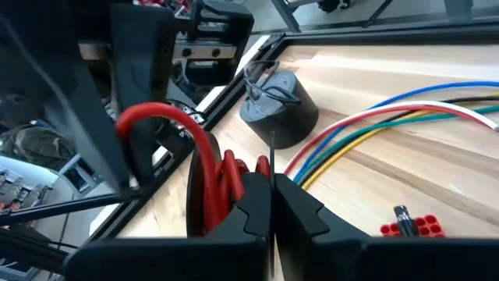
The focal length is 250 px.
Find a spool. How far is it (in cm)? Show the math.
Position in the image: (269, 114)
Opposite edges: (252, 129), (306, 92)
Apparent size = sqrt((306 - 252)^2 + (129 - 92)^2) = 65 px
Physical size: about 9.7 cm
Distance = focal length * physical size / apparent size = 250 * 9.7 / 65 = 37.3 cm
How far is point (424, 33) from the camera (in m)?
0.342
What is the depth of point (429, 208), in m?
0.229
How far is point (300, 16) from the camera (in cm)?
270.9
